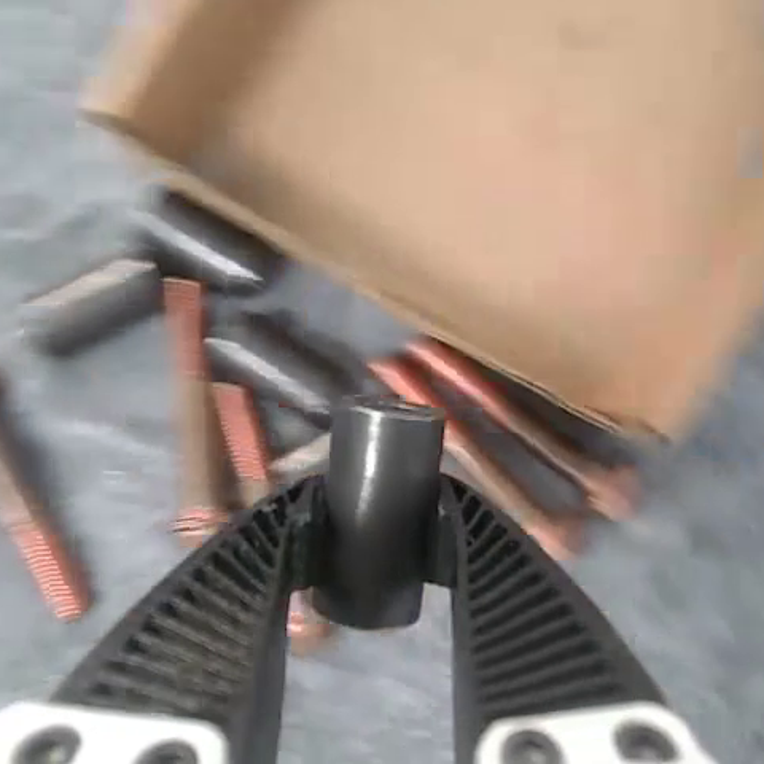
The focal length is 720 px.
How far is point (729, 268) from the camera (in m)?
0.200
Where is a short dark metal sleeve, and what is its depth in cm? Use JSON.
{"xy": [382, 481], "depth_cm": 11.2}
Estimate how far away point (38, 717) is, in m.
0.073
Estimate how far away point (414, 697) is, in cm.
20.0
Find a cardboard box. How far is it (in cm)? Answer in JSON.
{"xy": [576, 187], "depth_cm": 20.9}
